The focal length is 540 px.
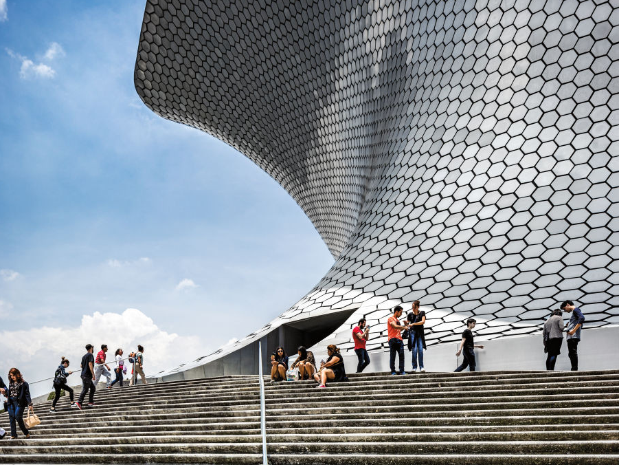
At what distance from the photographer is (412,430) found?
4.20 m

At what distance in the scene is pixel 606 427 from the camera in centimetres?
390

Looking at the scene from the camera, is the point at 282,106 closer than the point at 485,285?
No

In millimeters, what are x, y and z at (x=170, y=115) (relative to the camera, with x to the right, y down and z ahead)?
(-5513, -4603, 21013)

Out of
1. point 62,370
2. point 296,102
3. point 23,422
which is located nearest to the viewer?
point 23,422

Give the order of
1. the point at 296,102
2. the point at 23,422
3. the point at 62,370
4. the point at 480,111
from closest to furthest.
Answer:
the point at 23,422, the point at 62,370, the point at 480,111, the point at 296,102

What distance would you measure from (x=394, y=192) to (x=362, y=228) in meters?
1.27

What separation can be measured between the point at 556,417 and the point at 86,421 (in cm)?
506

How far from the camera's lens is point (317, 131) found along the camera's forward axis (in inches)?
683

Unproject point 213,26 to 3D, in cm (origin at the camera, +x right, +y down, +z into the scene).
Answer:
(-308, -658, 1707)

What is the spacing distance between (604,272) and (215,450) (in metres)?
7.49

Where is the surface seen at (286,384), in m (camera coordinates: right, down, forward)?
(-0.29, 1.94, 6.84)

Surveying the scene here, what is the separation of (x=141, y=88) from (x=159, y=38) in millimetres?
2483

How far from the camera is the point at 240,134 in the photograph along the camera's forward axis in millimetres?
20246

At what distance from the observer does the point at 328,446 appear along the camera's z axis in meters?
4.01

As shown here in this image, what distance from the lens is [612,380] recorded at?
5220 millimetres

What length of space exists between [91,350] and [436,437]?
548 centimetres

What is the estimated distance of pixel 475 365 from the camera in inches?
294

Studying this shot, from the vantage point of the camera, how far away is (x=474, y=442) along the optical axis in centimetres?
374

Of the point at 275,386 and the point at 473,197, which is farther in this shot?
the point at 473,197

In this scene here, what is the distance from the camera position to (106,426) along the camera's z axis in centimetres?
566

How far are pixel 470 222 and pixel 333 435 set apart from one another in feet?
25.1

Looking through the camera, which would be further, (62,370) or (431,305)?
(431,305)
